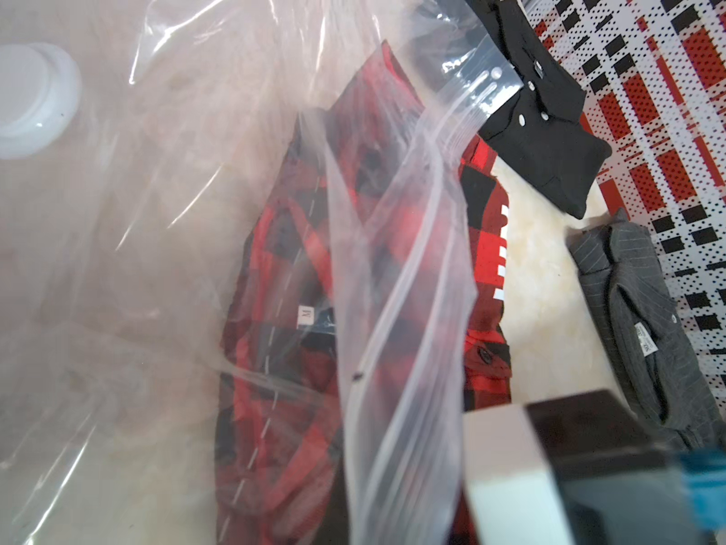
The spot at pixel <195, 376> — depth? Close to 16.7 centimetres.
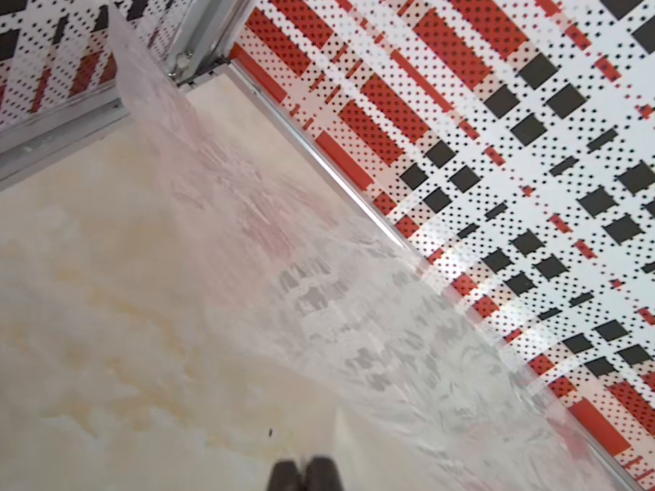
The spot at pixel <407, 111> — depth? Close to 43.3 centimetres.
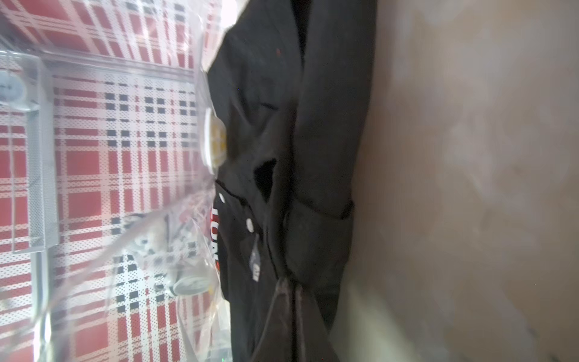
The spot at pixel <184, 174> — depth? Close to 73.1 centimetres.
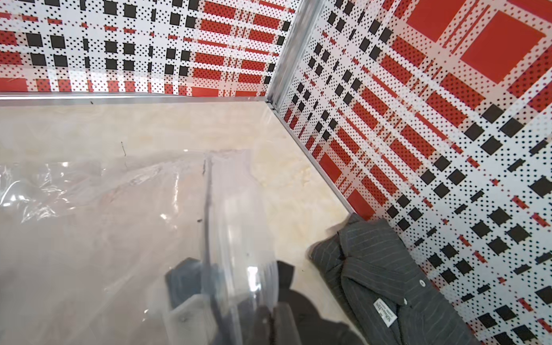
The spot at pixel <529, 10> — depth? Close to 36.0 centimetres.
